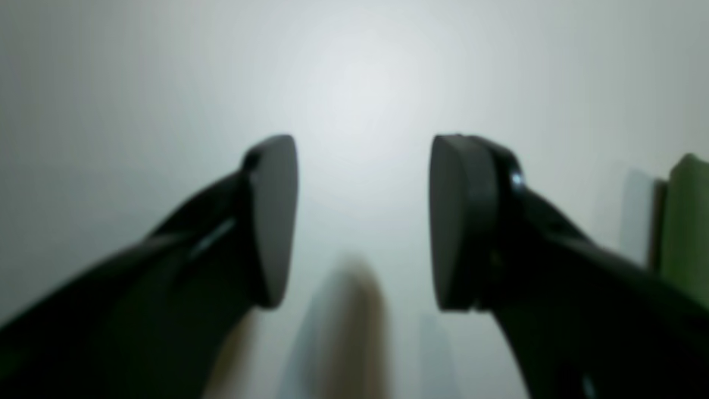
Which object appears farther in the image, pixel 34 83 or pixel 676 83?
pixel 676 83

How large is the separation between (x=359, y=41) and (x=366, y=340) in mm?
126

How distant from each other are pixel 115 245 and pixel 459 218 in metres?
0.12

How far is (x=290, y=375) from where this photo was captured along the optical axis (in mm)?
140

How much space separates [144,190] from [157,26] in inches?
2.78

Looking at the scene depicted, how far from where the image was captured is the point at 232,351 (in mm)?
139

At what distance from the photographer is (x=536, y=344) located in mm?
78

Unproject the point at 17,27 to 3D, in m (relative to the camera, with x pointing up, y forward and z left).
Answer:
(0.066, 0.158, 0.128)

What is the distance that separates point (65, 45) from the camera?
159mm

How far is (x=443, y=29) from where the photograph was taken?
194mm

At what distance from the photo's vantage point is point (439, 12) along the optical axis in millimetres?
197

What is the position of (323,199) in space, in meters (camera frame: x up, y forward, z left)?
(0.000, 0.159, 0.012)

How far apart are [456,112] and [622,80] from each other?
3.88 inches

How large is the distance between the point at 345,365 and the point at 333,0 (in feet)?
0.51

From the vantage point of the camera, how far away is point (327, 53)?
0.18 m

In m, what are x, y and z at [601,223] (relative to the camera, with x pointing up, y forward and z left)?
(-0.011, 0.178, -0.110)

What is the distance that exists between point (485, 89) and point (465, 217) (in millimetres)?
126

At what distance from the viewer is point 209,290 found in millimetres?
77

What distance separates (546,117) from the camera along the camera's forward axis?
0.19 meters

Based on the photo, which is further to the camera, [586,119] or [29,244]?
[586,119]
